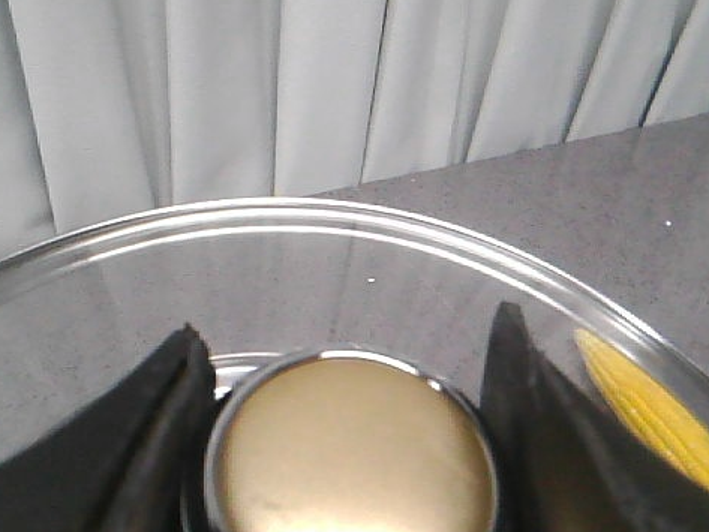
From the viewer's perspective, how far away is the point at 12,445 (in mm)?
439

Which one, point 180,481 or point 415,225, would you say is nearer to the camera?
point 180,481

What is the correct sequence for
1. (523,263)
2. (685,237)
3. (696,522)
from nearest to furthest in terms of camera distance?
(696,522)
(523,263)
(685,237)

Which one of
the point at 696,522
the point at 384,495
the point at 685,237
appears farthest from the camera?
the point at 685,237

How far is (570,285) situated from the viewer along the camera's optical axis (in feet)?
0.605

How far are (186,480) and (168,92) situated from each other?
50.8 centimetres

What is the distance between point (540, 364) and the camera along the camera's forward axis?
0.107 m

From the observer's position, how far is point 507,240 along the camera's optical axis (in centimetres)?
67.4

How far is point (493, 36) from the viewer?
2.255 ft

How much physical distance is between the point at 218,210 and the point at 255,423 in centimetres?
10.3

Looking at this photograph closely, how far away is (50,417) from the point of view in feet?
1.485

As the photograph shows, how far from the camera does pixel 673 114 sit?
892 mm

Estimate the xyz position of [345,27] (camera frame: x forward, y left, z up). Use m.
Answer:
(0.596, 0.007, 0.196)

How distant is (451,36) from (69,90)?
33.3 centimetres

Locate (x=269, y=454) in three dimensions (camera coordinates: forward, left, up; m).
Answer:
(0.098, 0.011, -0.024)

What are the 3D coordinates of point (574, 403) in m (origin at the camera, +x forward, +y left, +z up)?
(0.095, -0.028, -0.018)

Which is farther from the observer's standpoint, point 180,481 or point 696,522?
point 180,481

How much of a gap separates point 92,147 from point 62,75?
0.066m

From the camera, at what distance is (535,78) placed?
29.28 inches

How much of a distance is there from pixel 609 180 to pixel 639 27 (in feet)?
0.532

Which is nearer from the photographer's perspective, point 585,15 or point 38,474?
point 38,474

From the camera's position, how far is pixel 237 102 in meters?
0.605

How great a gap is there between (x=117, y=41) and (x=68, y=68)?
38 millimetres
